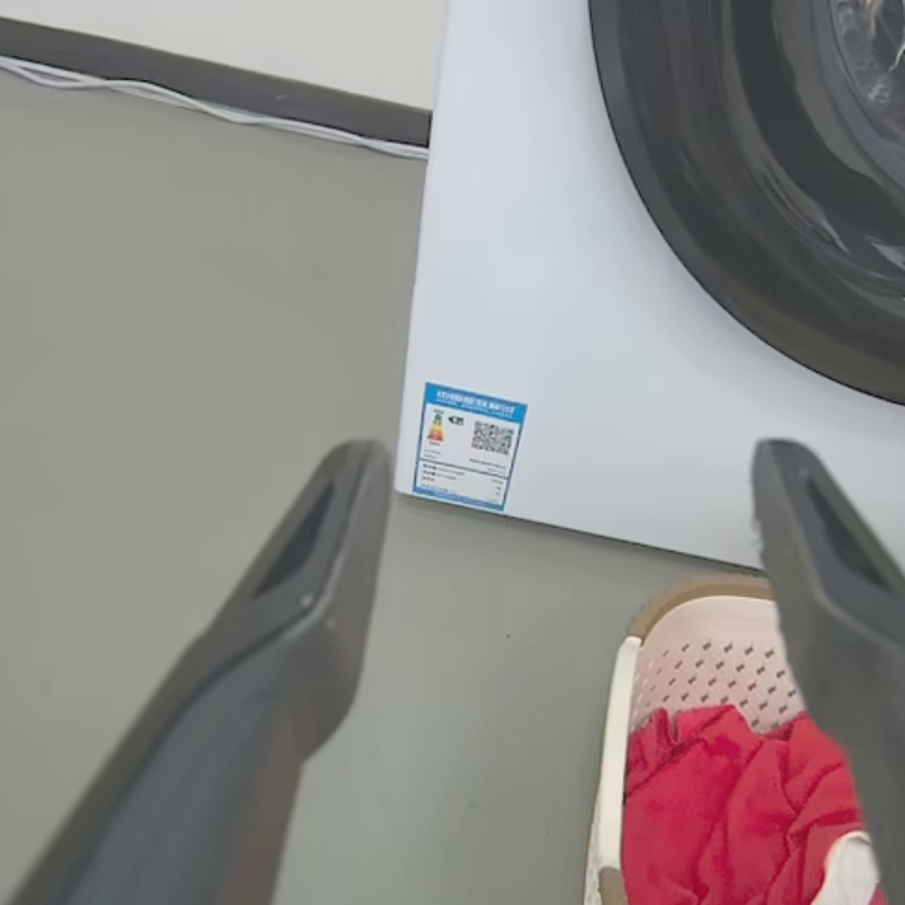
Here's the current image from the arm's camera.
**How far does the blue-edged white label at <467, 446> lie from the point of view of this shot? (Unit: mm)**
608 mm

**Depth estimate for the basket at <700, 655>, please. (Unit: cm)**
51.3 cm

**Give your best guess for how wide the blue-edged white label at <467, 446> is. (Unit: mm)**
65 mm

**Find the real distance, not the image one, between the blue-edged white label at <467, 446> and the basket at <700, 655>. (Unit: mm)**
203 mm

